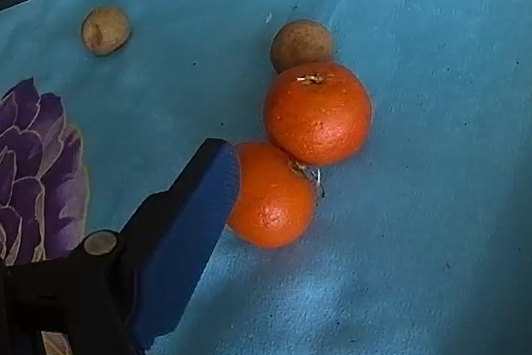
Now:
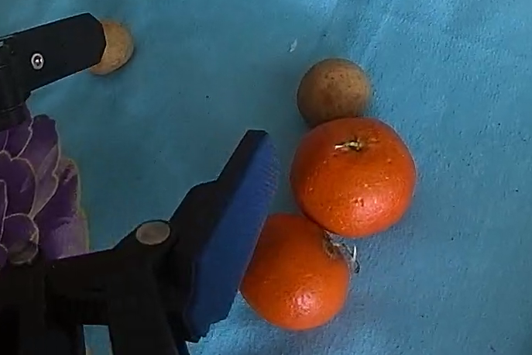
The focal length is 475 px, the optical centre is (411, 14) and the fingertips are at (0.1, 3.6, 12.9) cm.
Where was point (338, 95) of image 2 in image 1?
[304, 47]
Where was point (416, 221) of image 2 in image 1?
[374, 153]
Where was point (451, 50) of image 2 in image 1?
[406, 11]
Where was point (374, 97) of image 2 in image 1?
[337, 52]
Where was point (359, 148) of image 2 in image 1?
[318, 81]
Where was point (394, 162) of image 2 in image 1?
[349, 92]
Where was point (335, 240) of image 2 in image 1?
[301, 165]
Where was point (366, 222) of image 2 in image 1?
[326, 145]
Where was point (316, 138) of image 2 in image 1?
[282, 78]
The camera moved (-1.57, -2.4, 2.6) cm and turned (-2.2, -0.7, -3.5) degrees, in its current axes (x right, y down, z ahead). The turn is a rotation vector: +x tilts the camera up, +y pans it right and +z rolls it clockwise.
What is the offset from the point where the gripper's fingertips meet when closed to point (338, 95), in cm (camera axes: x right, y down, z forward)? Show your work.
Match in image 1: (304, 47)
Lens distortion: small
Without the rotation = (304, 47) rotated by (2.2, 0.7, 3.5) degrees = (309, 22)
Shift in y = 22 - 95 = -73 px
Pixels from centre = 22 - 14 = 8 px
Depth = (focal length * move down - pixels from centre * move ahead) / shift = (475 * (-2.4) - 8 * 2.6) / (-73) = (-1140 - 20.8) / (-73) = -1160.8 / (-73) = 15.9 cm
Right of the camera = (x - centre x) * depth / focal length = (338 - 411) * 15.9 / 475 = -2.4 cm
Down from the camera = (y - centre y) * depth / focal length = (95 - 14) * 15.9 / 475 = 2.7 cm
Offset = (right, down, depth) - fingertips = (-2.4, 2.7, 15.9) - (0.1, 3.6, 12.9) = (-2.5, -0.9, 3.0) cm
If I closed now, would that point be between the fingertips? no
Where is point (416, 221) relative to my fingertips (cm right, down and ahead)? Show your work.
Match in image 1: (374, 153)
Lens distortion: too large to triangulate
Estimated depth: about 14.6 cm
Right of the camera: about 0.1 cm
Down from the camera: about 6.8 cm
Offset = (right, down, depth) - fingertips = (0.1, 6.8, 14.6) - (0.1, 3.6, 12.9) = (0.0, 3.2, 1.7) cm
If I closed now, would that point be between the fingertips? no
